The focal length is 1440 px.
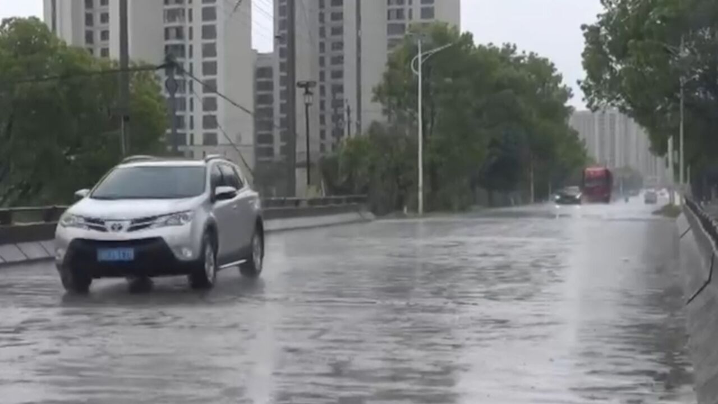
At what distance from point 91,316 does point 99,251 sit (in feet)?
8.86

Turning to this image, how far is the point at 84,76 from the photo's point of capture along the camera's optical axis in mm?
61969

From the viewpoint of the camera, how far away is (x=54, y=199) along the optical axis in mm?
65125

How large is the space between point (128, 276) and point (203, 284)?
3.32 feet

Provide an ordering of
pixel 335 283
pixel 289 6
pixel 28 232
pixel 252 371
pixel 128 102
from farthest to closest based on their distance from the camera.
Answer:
pixel 289 6
pixel 128 102
pixel 28 232
pixel 335 283
pixel 252 371

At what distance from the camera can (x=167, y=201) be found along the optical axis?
668 inches

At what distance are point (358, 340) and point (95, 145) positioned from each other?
55.9 meters

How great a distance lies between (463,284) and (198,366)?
313 inches

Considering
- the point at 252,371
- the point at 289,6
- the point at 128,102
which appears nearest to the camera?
the point at 252,371

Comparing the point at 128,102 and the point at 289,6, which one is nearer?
the point at 128,102

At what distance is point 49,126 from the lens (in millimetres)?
63344

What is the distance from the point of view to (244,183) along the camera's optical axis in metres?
20.0

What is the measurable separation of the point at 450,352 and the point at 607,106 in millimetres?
55350

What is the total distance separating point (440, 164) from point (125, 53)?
153ft

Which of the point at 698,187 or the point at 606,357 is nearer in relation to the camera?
the point at 606,357

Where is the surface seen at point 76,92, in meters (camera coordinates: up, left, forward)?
(4.83, 12.51, 63.75)

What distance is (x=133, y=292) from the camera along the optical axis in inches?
659

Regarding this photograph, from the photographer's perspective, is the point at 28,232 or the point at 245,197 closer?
the point at 245,197

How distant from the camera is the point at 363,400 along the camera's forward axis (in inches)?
344

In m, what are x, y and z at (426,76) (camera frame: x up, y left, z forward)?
(6.95, -3.75, 79.75)

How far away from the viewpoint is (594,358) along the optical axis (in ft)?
35.0

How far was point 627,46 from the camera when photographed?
61688 mm

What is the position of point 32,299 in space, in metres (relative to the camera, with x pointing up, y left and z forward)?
(-1.07, 3.58, 15.78)
